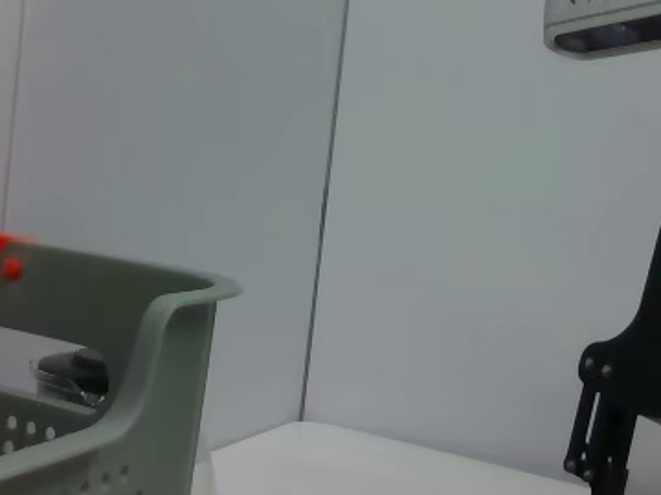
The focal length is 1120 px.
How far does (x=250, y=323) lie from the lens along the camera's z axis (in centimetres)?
90.5

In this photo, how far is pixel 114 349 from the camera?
44.3cm

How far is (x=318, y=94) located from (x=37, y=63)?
348 millimetres

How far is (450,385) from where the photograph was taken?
0.951m

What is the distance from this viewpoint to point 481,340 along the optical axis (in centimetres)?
93.9

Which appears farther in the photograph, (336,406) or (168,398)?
(336,406)

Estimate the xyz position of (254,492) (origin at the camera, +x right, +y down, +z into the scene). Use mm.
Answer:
(-53, 170, 789)

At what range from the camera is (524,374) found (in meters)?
0.927

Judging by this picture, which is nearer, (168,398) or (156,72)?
(168,398)

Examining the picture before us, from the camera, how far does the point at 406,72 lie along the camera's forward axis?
954 millimetres

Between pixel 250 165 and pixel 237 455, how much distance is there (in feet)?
0.734

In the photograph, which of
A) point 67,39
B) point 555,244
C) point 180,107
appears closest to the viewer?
point 67,39

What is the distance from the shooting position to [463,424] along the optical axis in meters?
0.948

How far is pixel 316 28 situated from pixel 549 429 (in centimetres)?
38.2

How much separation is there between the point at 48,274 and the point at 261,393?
495 mm

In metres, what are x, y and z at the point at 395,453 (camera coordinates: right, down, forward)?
(0.053, 0.168, 0.925)

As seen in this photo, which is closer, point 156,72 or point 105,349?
point 105,349

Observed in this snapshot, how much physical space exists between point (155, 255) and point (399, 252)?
0.264 metres

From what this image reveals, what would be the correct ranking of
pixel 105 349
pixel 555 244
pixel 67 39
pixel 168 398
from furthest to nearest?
pixel 555 244
pixel 67 39
pixel 105 349
pixel 168 398

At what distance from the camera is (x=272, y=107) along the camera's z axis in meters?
0.884

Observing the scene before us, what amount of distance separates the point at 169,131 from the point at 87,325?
1.103 ft

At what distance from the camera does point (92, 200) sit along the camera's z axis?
27.73 inches

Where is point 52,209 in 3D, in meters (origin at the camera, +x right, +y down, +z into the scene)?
(-0.168, -0.023, 0.672)
